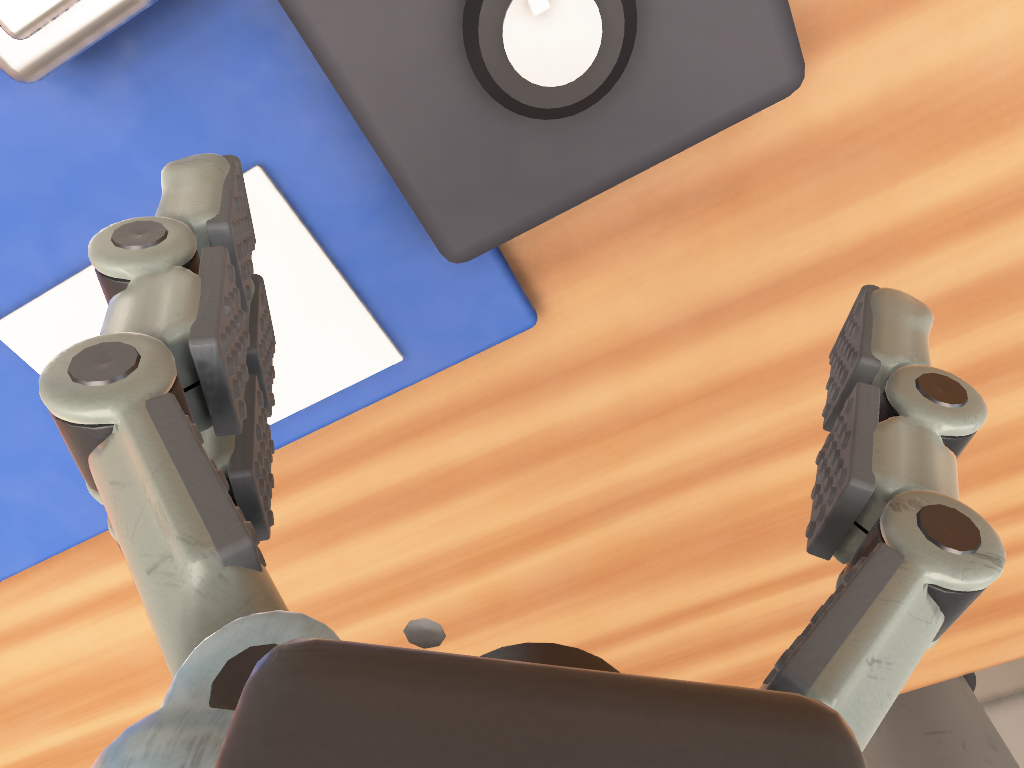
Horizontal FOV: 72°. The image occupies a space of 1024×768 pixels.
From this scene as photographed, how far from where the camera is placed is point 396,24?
0.20m

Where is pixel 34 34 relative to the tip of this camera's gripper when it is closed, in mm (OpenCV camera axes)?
(-136, -74, 45)

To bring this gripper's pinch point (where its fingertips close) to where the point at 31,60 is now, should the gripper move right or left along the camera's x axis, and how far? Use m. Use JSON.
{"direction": "left", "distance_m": 0.139}

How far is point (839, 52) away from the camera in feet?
0.79

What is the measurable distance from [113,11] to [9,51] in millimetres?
32

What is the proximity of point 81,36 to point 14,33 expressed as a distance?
15 mm

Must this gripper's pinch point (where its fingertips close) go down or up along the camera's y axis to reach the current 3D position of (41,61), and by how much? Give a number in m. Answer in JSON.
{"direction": "up", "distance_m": 0.069}

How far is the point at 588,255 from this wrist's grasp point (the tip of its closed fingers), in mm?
139

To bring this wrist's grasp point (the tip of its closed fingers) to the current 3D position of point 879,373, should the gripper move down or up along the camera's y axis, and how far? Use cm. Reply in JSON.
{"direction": "down", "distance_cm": 1.8}

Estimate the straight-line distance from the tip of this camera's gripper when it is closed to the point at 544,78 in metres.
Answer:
0.08

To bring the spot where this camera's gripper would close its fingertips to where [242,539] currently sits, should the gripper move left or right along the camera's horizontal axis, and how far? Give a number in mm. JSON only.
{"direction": "left", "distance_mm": 34}

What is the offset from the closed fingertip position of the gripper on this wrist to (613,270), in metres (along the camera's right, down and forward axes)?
(0.033, -0.026, 0.138)

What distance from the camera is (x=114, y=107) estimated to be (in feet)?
0.75

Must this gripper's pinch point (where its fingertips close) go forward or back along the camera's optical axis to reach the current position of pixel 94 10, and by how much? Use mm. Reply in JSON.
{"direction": "forward", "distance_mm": 43}

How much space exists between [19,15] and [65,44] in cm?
1.3

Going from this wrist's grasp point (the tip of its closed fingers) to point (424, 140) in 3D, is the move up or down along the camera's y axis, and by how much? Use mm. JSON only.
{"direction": "up", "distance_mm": 56}

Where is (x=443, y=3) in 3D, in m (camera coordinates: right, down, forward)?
(-0.019, -0.106, 0.197)

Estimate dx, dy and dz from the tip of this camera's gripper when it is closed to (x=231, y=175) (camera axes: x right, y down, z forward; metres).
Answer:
(-0.057, -0.017, -0.020)

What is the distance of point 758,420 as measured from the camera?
329 millimetres

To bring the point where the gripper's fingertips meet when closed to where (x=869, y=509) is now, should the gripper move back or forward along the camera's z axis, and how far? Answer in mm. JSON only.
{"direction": "back", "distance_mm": 43}
